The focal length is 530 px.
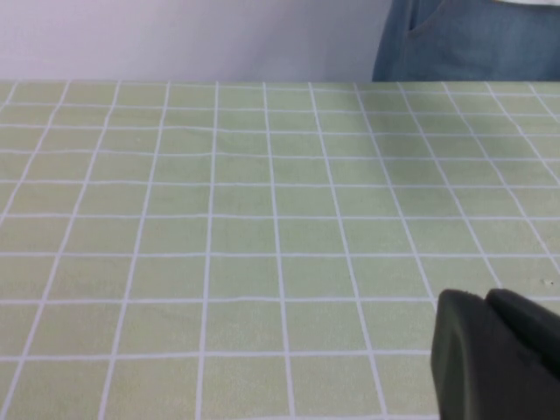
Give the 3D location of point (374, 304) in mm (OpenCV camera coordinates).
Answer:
(62, 53, 337)

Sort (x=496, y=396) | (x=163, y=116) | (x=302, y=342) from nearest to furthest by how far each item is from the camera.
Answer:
(x=496, y=396)
(x=302, y=342)
(x=163, y=116)

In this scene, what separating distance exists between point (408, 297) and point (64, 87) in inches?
15.57

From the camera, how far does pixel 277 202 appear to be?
411mm

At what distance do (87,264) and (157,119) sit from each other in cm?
19.1

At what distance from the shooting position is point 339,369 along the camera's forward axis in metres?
0.300

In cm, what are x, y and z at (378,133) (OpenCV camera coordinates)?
(9.5, -8.3, 49.7)

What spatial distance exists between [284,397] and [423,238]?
167mm

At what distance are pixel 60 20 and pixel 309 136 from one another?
1.130ft

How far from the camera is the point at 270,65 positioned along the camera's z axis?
0.686m

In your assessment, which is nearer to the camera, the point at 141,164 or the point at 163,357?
the point at 163,357

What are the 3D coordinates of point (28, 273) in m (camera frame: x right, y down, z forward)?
(-0.159, 0.033, 0.342)

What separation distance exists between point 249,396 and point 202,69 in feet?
1.613

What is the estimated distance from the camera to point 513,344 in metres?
0.086

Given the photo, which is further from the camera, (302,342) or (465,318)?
(302,342)

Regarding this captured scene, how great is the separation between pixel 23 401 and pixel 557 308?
320mm

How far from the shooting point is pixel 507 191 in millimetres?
438

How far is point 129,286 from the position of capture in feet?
1.110

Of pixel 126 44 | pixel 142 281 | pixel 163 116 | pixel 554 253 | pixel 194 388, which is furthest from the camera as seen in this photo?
pixel 126 44

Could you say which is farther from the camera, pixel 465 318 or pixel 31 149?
pixel 31 149

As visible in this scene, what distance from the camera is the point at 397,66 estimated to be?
26.06 inches

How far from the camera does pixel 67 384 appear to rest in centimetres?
28.5

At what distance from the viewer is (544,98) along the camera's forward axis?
568mm
